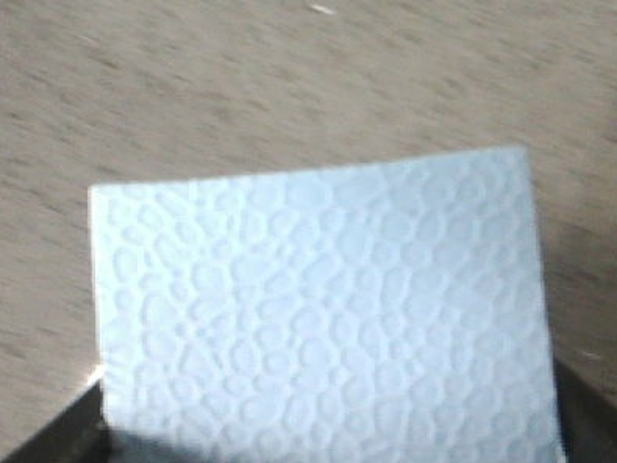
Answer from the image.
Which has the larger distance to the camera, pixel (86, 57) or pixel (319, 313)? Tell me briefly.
Pixel (86, 57), I'd say.
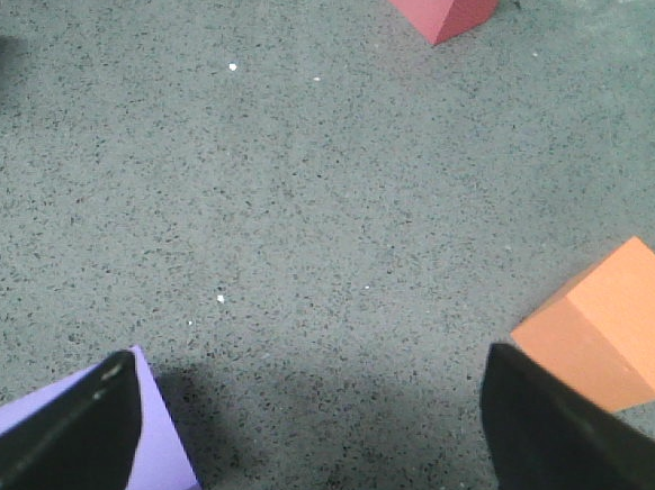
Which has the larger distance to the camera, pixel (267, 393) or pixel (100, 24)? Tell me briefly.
Pixel (100, 24), I'd say.
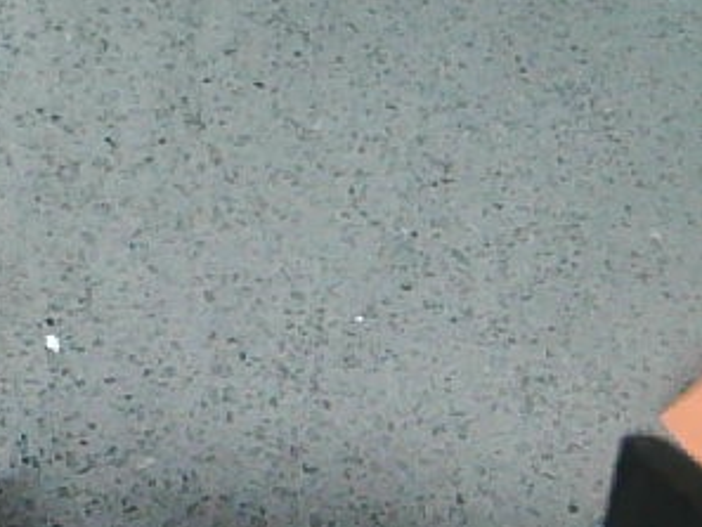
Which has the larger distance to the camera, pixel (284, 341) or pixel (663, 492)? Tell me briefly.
Pixel (284, 341), I'd say.
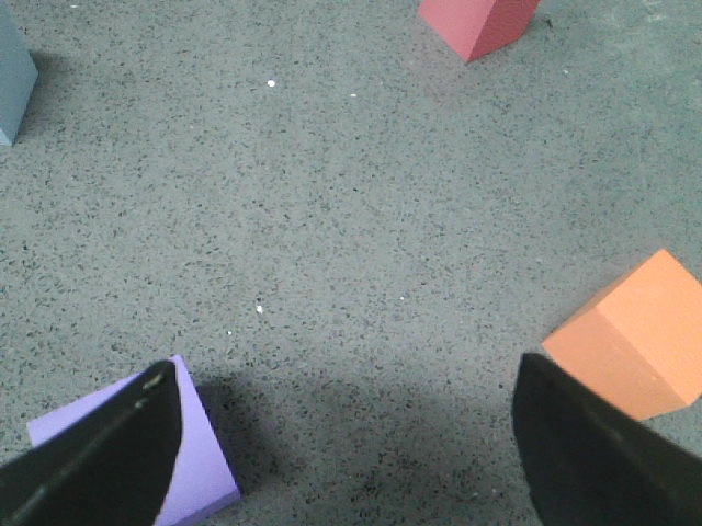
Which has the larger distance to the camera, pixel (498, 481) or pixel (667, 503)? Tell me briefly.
Pixel (498, 481), I'd say.
